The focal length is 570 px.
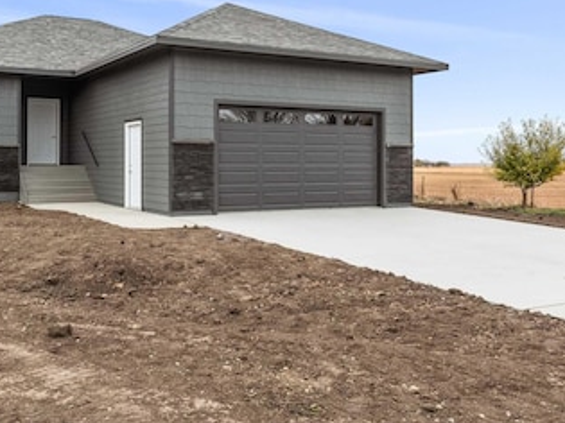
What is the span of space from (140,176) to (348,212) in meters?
4.90

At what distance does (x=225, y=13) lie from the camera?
14145 mm

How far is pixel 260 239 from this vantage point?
9216mm

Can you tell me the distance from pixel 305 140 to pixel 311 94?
3.69ft

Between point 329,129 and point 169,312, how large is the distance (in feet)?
31.6

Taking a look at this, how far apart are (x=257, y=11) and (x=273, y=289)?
37.4ft

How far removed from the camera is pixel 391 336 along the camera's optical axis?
4.98 meters

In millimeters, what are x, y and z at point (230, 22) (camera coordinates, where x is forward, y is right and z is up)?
(13463, -1250, 4604)

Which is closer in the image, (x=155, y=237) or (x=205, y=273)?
(x=205, y=273)

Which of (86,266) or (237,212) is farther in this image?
(237,212)

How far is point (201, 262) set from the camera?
22.9ft

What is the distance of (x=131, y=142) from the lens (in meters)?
13.4

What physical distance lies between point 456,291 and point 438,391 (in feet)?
9.15

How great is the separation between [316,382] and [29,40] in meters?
15.7

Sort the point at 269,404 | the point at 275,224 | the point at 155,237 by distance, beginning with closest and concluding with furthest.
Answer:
the point at 269,404 < the point at 155,237 < the point at 275,224

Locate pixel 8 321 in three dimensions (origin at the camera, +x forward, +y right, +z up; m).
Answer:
(4.84, -2.43, -0.99)

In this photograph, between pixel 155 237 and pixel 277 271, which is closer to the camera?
pixel 277 271

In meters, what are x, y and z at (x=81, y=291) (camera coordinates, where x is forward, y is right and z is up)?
(5.99, -2.17, -0.87)

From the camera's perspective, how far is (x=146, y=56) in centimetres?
1244

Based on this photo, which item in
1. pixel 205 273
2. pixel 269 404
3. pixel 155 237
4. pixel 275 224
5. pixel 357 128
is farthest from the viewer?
pixel 357 128

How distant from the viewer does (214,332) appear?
482cm

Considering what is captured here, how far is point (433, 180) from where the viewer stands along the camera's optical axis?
1843 inches

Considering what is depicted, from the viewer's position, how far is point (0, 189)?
46.7 ft
